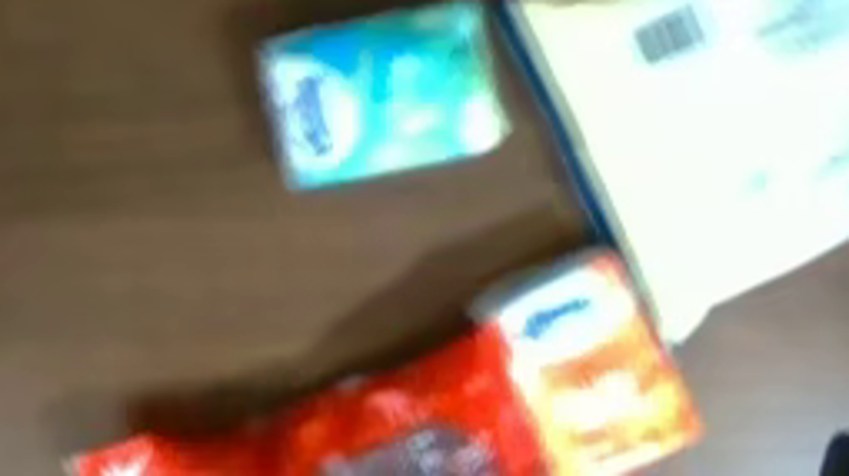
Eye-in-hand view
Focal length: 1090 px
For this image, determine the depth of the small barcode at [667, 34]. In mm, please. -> Its depth is about 368 millimetres.
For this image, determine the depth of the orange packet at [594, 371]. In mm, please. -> Its depth is about 375 millimetres.
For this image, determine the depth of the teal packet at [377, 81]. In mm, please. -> Its depth is about 354 millimetres.
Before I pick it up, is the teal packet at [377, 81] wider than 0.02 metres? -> yes
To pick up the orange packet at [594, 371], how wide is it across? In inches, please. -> Looks like 2.0 inches.
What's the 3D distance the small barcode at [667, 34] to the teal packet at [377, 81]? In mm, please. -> It's about 102 millimetres.
